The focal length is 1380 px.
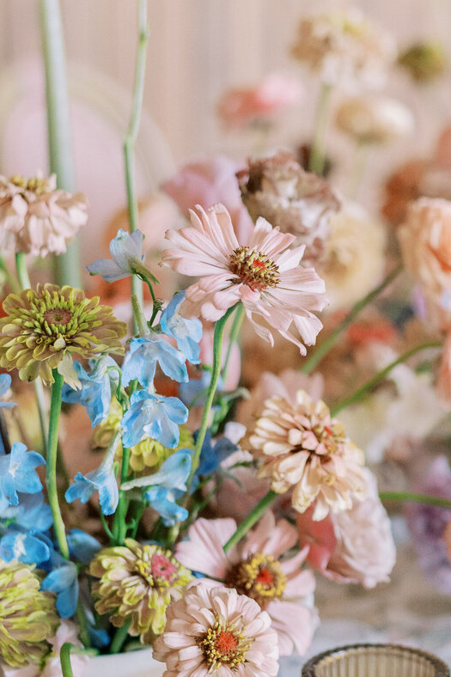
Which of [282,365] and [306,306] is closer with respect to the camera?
[306,306]

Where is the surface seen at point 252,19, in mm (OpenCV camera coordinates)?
(31, -364, 1575)

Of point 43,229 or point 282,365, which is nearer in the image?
point 43,229

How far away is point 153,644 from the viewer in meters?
0.61

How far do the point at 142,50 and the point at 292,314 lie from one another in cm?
19

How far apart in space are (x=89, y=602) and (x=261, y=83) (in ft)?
1.71

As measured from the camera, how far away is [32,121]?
1196 mm

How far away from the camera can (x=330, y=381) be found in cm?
97

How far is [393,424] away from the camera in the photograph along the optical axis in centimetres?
91

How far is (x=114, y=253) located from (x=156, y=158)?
28.6 inches

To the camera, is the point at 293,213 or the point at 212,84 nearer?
the point at 293,213

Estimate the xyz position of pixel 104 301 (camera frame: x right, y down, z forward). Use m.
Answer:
(-0.07, -0.02, 0.80)

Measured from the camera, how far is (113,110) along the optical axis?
1.29m

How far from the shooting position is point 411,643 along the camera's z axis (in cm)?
89

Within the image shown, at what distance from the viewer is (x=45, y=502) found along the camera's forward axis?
668mm

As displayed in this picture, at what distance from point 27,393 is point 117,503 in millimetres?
209

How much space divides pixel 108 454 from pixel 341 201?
7.4 inches

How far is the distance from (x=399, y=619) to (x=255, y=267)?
17.1 inches

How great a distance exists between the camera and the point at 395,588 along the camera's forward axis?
999 millimetres

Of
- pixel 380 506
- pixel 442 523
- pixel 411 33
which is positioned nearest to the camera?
pixel 380 506

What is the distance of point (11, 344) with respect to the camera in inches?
22.7

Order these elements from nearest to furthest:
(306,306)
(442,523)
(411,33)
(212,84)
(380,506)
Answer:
(306,306), (380,506), (442,523), (212,84), (411,33)

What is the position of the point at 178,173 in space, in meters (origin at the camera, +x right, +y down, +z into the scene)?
(-0.03, -0.09, 0.77)
